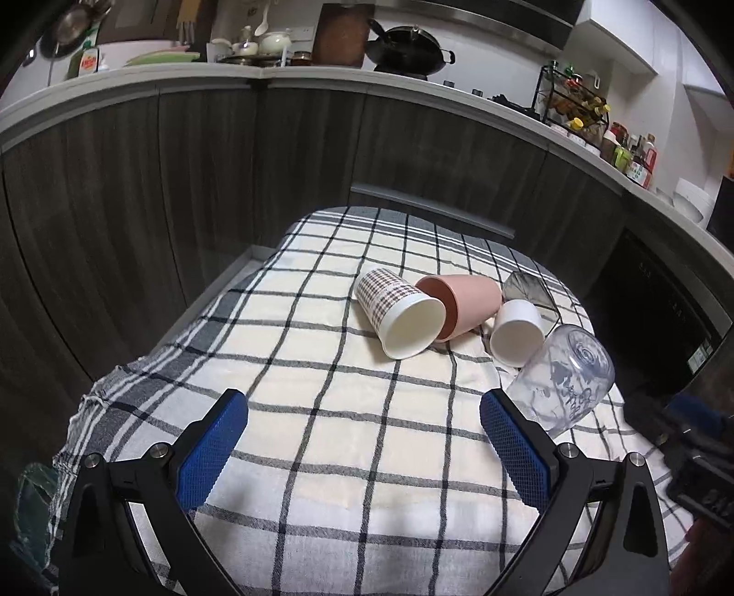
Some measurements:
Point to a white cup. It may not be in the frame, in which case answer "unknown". 517,333
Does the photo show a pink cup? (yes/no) yes
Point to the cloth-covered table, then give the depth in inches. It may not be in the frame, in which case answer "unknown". 297,349, 10.8 inches
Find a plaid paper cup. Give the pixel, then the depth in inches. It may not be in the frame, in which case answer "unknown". 400,317, 10.0 inches
